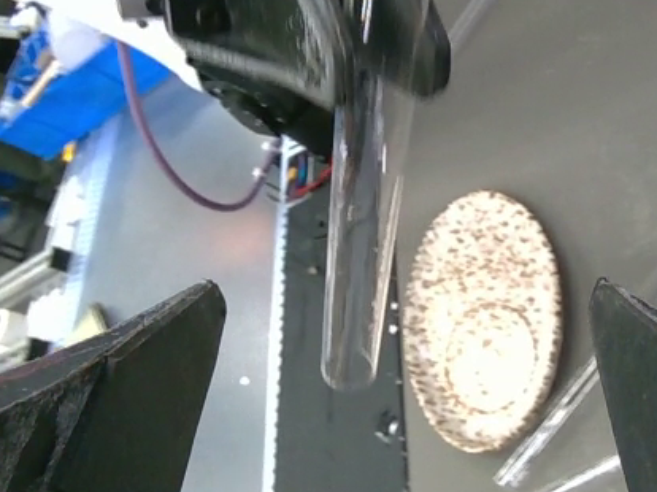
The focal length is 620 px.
Question: Would the round speckled disc be left of centre in a horizontally flipped copy of this image?
A: yes
B: no
Answer: A: yes

Question: If a radar at the camera scanned the scene, which of the test tube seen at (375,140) or the round speckled disc would give the longer echo delay?
A: the round speckled disc
B: the test tube
Answer: A: the round speckled disc

Question: A robot ignoring depth compares the image sizes of the test tube and the round speckled disc. Would it underestimate or overestimate the true size of the test tube relative to the round speckled disc?
A: overestimate
B: underestimate
Answer: A: overestimate

Question: If this picture were projected onto a screen, which side would the round speckled disc be on for the audience in front: left or right?
A: left
B: right
Answer: B: right

